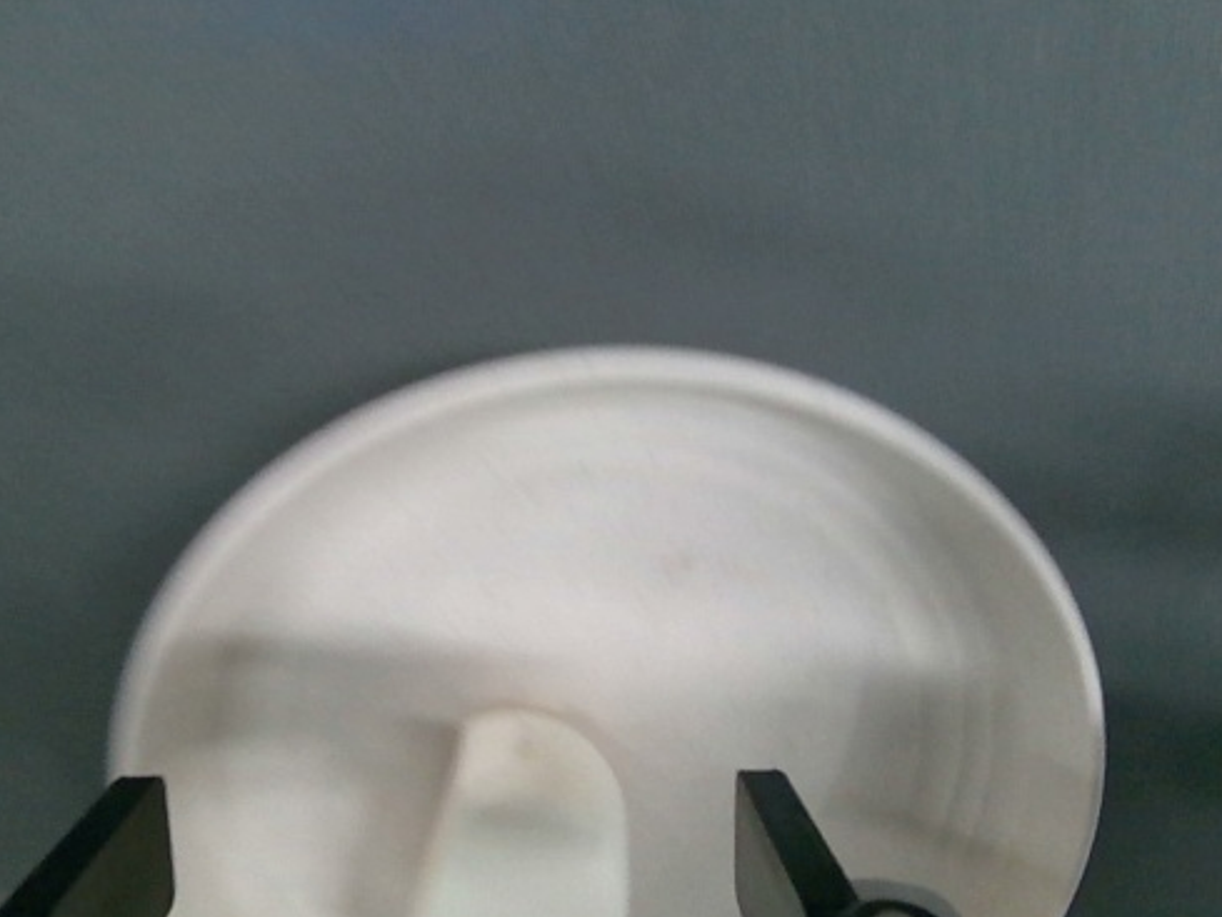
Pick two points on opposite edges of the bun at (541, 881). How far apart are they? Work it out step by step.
Physical size ≈ 4.5 cm
Edge pixels: (423, 859), (627, 898)
Size in the image = sqrt((627 - 423)^2 + (898 - 859)^2) = 208 px
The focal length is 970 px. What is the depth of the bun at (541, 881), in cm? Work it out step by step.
Depth = focal length * physical size / size in the image = 970 * 4.5 / 208 = 21.0 cm
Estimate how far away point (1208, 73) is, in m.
0.17
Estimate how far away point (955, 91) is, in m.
0.18
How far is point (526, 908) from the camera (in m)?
0.20
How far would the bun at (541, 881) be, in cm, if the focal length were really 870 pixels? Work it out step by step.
Depth = focal length * physical size / size in the image = 870 * 4.5 / 208 = 18.8 cm
